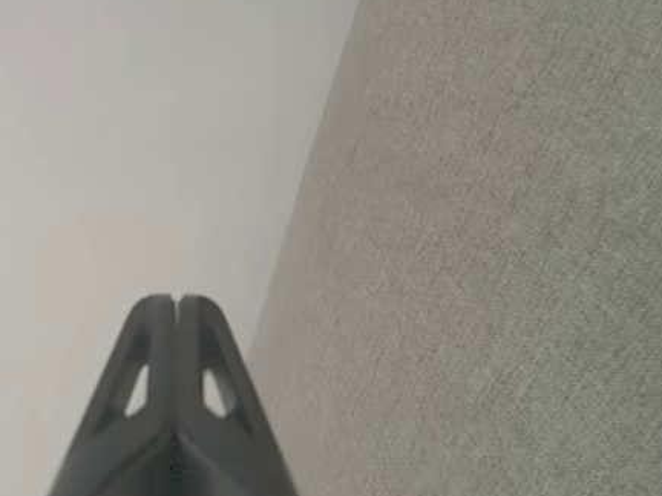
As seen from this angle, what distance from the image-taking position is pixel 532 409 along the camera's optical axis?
22.1 centimetres

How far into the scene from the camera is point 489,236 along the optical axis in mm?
243

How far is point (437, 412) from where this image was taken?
26.4 centimetres

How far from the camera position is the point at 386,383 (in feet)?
0.973

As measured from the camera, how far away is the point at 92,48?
52.2 cm

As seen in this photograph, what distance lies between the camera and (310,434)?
36.7cm

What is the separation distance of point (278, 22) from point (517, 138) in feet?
1.218

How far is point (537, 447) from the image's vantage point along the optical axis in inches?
8.58

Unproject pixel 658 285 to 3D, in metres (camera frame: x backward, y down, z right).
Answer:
(-0.186, 0.008, 0.070)

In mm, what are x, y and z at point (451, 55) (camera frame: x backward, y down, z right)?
(-277, -68, 41)

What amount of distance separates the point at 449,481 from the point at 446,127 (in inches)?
4.56

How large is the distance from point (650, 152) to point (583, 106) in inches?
1.08

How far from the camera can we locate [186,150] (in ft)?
1.919

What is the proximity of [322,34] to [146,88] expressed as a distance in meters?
0.142

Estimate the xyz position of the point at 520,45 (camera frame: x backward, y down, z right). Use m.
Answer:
(-0.240, -0.061, 0.055)

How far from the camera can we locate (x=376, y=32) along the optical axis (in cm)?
35.6
